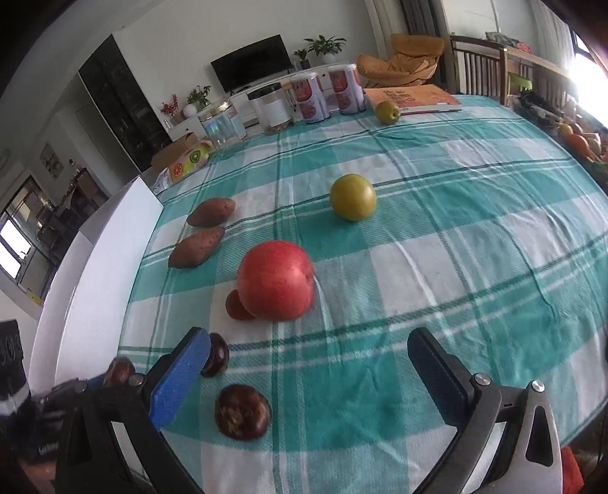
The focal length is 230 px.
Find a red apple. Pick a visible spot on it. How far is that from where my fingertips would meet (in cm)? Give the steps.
Where the fingertips would meet: pixel (309, 326), depth ≈ 12.9 cm
Red apple: pixel (275, 278), depth ≈ 16.5 cm
Ahead = object depth - fingertip depth = 16.5 - 12.9 = 3.6 cm
Right of the fingertips ≈ -2.4 cm
Down from the fingertips ≈ -2.4 cm
Distance = √(ahead² + right² + down²) = √(3.6² + (-2.4)² + (-2.4)²) = 4.9 cm
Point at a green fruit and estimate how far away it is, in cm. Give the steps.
Pixel: (351, 194)
Opposite edges: (343, 176), (362, 219)
Size in pixels = √((362 - 343)² + (219 - 176)²) = 47 px
True size ≈ 4.9 cm
Distance = focal length × true size / size in pixels = 230 × 4.9 / 47 = 24.0 cm
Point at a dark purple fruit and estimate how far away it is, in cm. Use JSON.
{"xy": [243, 414], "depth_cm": 14.1}
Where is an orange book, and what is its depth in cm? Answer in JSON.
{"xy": [427, 98], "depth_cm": 37.9}
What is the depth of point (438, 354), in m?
0.08
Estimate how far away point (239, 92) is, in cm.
212.0
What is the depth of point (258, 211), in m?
0.32
